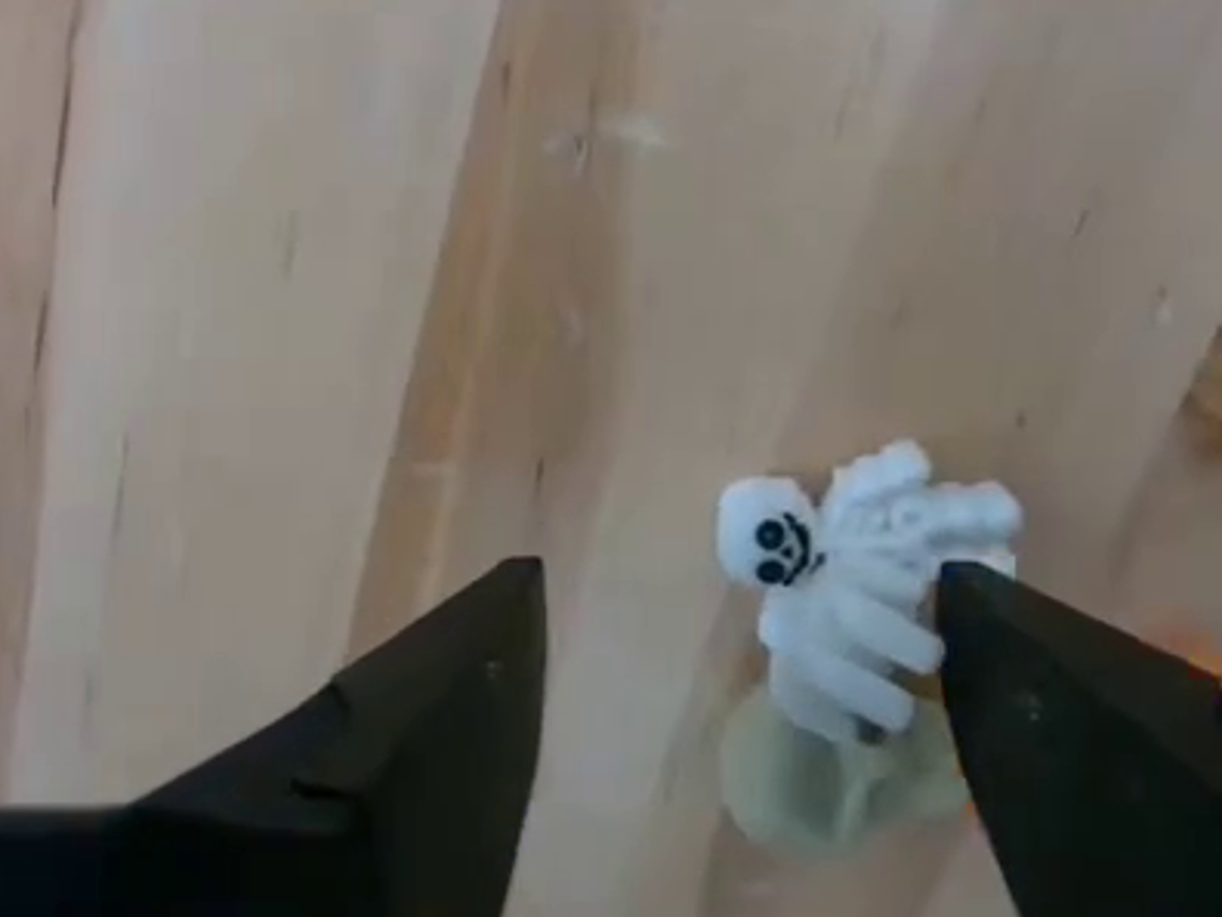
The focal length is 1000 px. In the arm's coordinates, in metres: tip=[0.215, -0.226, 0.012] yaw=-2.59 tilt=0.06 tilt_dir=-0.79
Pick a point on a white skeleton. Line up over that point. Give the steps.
White skeleton: pixel (847, 591)
Where the gripper would land: (740, 565)
Error right in the image ≈ 0.012 m
Error up in the image ≈ -0.003 m
Image right, in the arm's axes = (cos(yaw), sin(yaw)) = (cos(-2.59), sin(-2.59)) = (-0.852, -0.524)
Image up, in the arm's axes = (-sin(yaw), cos(yaw)) = (0.524, -0.852)
Move = error right × image right + error up × image up = 0.012 × (-0.852, -0.524) + (-0.003) × (0.524, -0.852) = (-0.012, -0.004) m
Goal = tip + move = (0.215, -0.226) + (-0.012, -0.004) = (0.203, -0.230) m
Length of the move = √((-0.012)² + (-0.004)²) = 0.013 m
Lined up before moving (within 0.02 m)? 0.013 < 0.02, so yes
